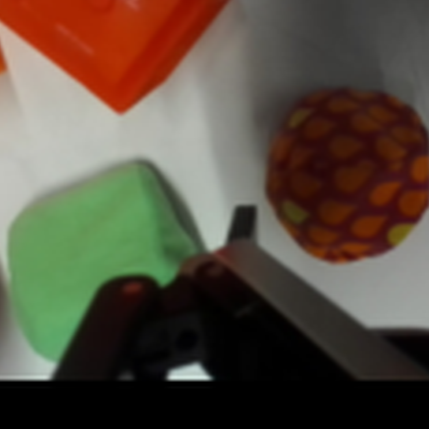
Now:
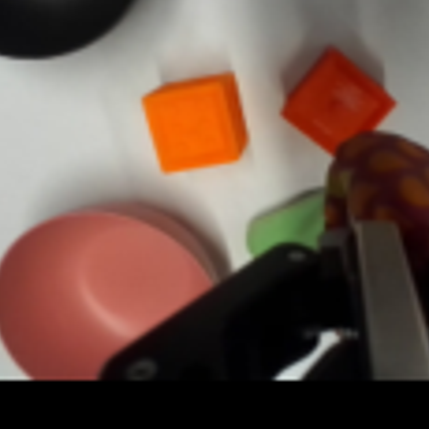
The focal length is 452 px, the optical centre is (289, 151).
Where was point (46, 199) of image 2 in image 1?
out of view
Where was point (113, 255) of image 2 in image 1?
out of view
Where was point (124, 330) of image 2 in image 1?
out of view
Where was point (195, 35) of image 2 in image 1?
out of view
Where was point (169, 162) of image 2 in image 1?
out of view
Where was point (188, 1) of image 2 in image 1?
out of view
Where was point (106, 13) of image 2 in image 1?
out of view
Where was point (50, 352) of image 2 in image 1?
out of view
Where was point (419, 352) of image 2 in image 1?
on the gripper
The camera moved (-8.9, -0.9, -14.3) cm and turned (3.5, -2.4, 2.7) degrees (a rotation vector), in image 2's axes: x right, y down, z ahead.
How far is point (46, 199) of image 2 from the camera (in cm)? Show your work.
Same point in image 1: out of view, so can't triangulate
Depth by eye ≈ 37.7 cm
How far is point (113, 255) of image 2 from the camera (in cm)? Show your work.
Same point in image 1: out of view, so can't triangulate
Depth by eye ≈ 38.5 cm
